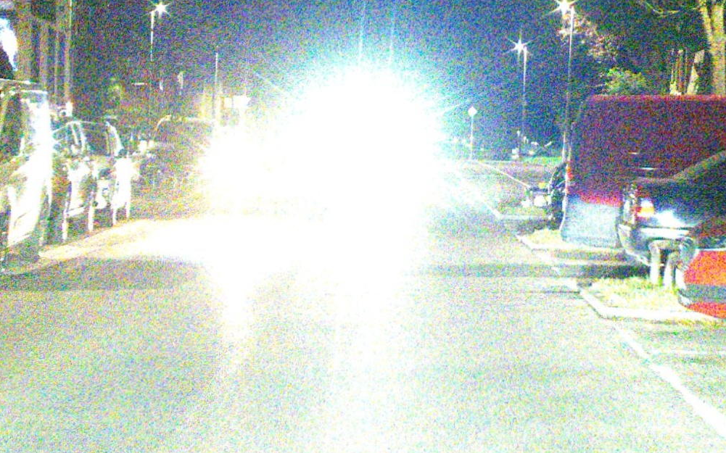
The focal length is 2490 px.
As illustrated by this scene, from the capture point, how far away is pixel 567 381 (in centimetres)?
1470

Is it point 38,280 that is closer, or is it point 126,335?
point 126,335

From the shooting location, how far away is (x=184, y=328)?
60.4ft

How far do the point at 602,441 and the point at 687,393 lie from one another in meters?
2.08

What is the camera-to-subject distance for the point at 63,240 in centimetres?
2741

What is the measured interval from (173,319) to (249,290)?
3.60 metres

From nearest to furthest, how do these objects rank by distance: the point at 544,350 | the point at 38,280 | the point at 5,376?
the point at 5,376 → the point at 544,350 → the point at 38,280

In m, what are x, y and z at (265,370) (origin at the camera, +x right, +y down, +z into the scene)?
(-0.60, 0.88, 15.38)

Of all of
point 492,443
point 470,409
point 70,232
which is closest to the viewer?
point 492,443

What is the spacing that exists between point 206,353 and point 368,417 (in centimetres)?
386

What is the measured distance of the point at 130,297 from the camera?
844 inches

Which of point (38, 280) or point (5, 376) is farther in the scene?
point (38, 280)

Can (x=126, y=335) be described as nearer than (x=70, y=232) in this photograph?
Yes

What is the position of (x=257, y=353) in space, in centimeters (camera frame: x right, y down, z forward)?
(-71, 84, 1659)

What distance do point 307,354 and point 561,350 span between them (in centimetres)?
170

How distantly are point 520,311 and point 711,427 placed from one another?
764 centimetres

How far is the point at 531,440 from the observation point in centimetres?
1195

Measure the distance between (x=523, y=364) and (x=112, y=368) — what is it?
259 centimetres

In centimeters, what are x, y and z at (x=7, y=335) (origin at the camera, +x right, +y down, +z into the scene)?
(-249, 76, 1753)

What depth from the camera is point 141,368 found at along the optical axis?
50.6ft

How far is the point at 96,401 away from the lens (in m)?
13.5

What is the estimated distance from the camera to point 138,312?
19.9 metres

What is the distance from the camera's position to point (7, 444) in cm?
1173
